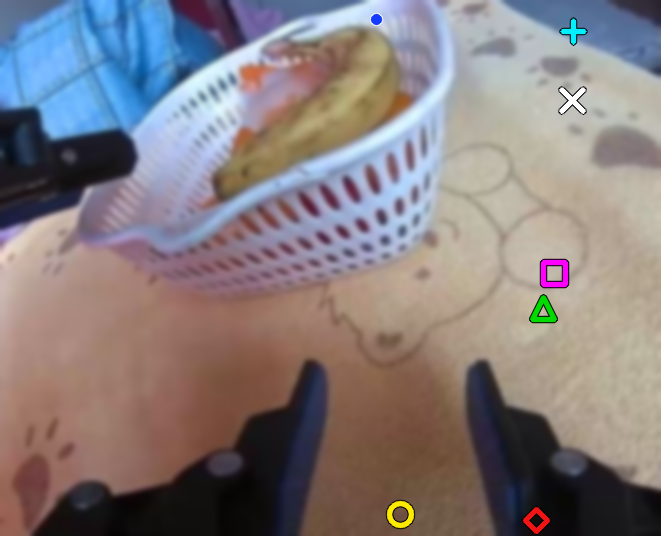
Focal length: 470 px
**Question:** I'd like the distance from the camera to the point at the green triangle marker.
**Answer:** It's about 14.8 cm away.

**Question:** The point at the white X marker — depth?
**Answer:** That's 19.9 cm.

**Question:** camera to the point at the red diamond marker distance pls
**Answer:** 6.6 cm.

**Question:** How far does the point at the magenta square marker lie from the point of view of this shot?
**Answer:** Close to 15.4 cm.

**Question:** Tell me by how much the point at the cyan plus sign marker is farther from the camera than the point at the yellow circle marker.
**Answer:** Roughly 85.4 cm.

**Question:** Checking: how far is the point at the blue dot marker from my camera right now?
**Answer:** Estimated at 23.1 cm.

